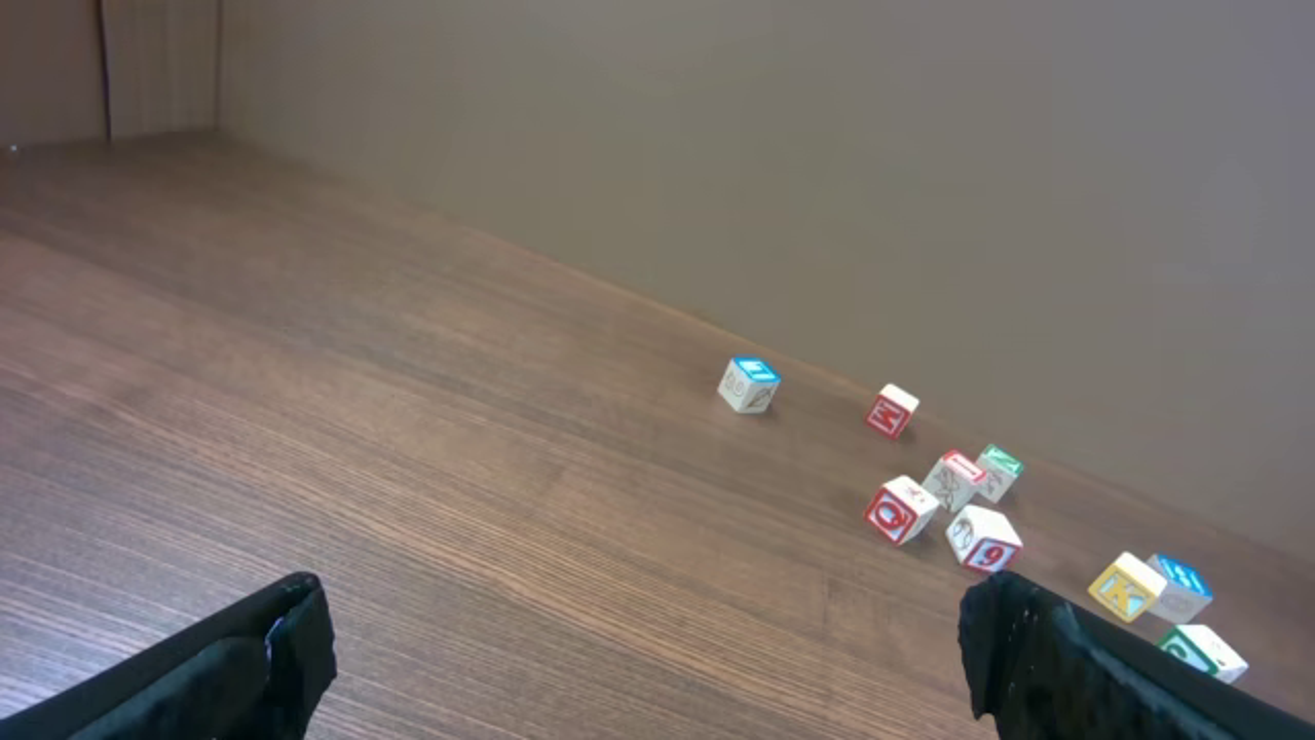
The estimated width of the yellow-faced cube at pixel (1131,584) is 3.7 cm.
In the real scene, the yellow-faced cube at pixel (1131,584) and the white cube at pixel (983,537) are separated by 11.3 cm, point to point.
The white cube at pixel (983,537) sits 42.3 cm from the camera.
